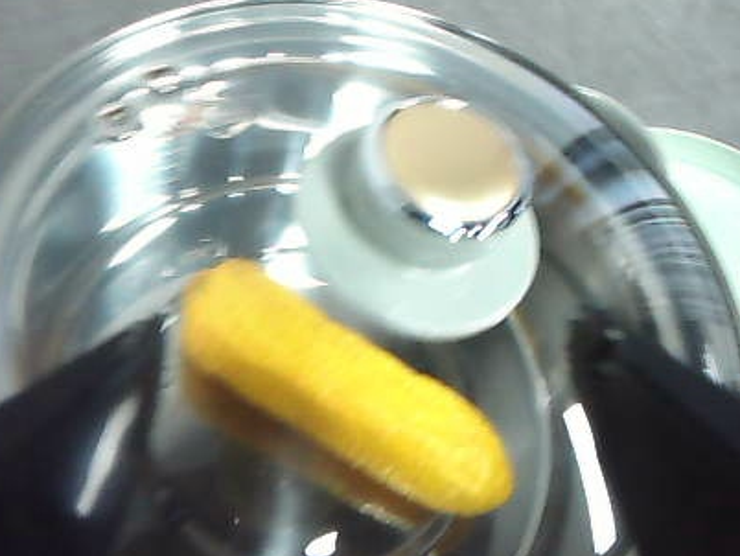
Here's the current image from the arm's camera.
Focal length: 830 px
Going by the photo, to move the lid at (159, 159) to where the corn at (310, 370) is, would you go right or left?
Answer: Right.
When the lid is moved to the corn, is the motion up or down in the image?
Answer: Down.
